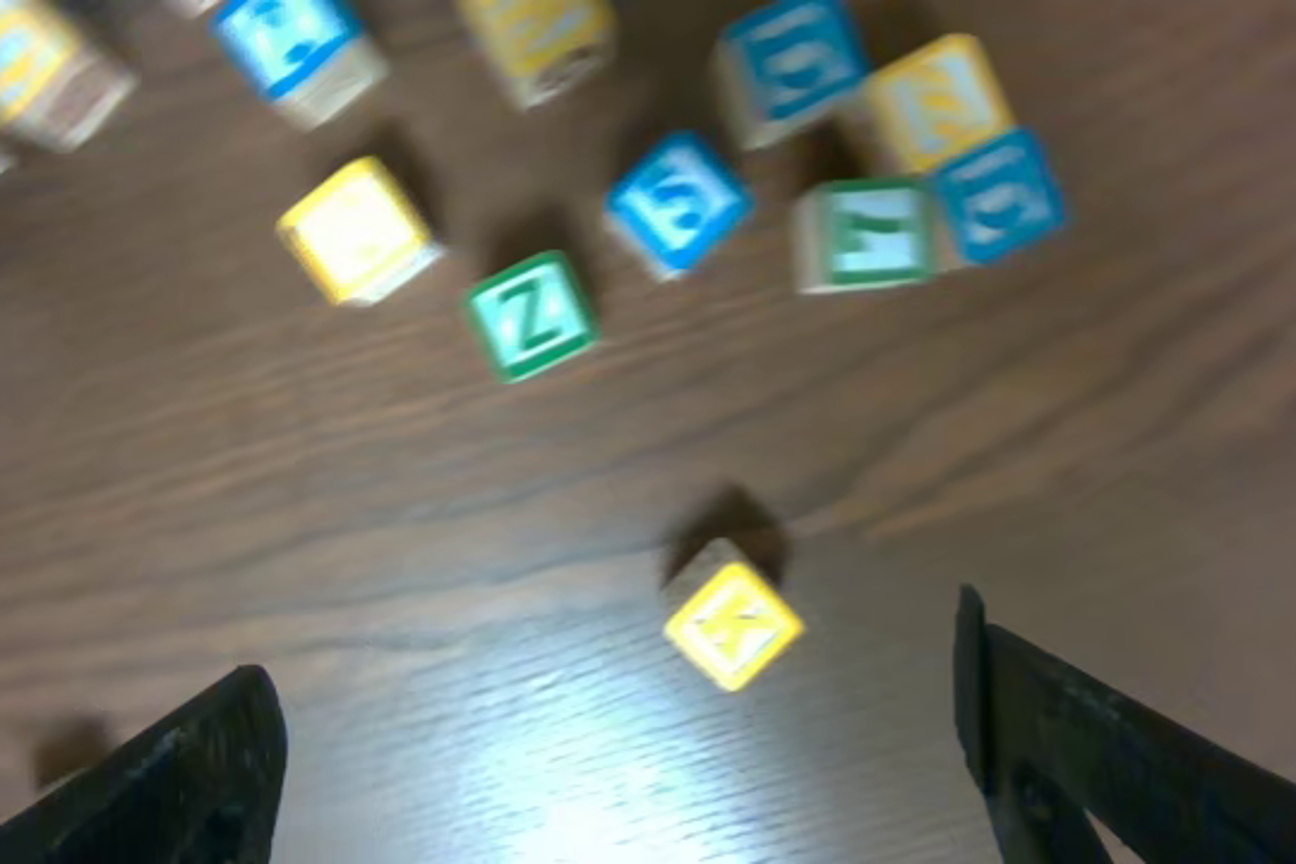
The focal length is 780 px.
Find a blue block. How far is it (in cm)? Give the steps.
Pixel: (999, 190)
Edges: (951, 221), (1053, 173)
Size in the image = √((1053 − 951)² + (221 − 173)²) = 113 px
Physical size ≈ 3.1 cm
Distance = focal length × physical size ÷ size in the image = 780 × 3.1 ÷ 113 = 21.4 cm
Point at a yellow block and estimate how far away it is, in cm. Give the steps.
Pixel: (733, 627)
Edges: (697, 663), (772, 588)
Size in the image = √((772 − 697)² + (663 − 588)²) = 106 px
Physical size ≈ 3.2 cm
Distance = focal length × physical size ÷ size in the image = 780 × 3.2 ÷ 106 = 23.5 cm
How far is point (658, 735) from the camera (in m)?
0.270
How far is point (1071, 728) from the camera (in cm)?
7.2
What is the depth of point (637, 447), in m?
0.260
